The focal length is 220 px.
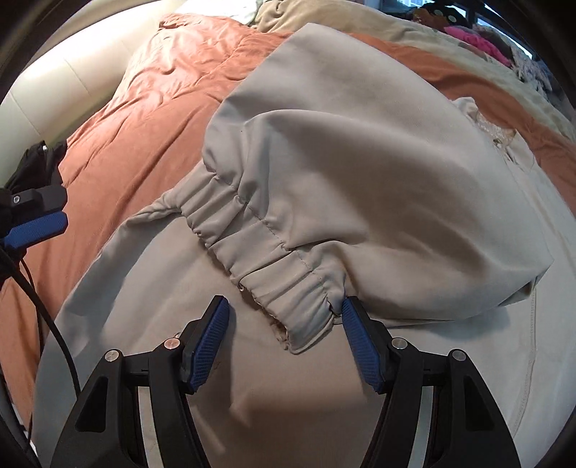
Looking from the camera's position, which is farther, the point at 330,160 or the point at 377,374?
the point at 330,160

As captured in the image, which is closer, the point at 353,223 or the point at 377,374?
the point at 377,374

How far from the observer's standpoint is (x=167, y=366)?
6.3 centimetres

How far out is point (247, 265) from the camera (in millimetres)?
124

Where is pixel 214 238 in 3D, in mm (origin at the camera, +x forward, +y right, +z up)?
(128, -43, 5)

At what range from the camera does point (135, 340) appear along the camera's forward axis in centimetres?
11.7

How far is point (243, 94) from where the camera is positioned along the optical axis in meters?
0.135

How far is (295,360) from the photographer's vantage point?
112 millimetres

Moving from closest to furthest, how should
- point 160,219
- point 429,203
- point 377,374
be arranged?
1. point 377,374
2. point 429,203
3. point 160,219

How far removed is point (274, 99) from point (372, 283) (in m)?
0.129

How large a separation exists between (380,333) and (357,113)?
11.5cm

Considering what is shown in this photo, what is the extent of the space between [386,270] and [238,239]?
0.083 m

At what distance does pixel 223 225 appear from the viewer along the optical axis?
12.7 cm

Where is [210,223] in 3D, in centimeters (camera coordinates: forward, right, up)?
(12.8, -4.5, 1.4)

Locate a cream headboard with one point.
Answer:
(54, 82)

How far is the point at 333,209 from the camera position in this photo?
0.120m

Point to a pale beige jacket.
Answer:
(360,396)

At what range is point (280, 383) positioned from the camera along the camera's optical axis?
10.7 cm

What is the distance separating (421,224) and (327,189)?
0.055 meters
